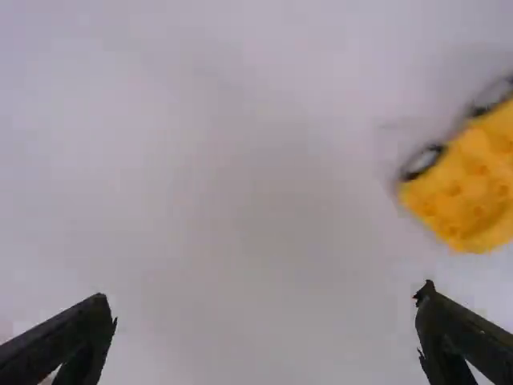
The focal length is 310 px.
In gripper coordinates, the offset from the fingertips to the yellow car is 4.1 in to the right, 0.2 in up and 3.3 in forward.
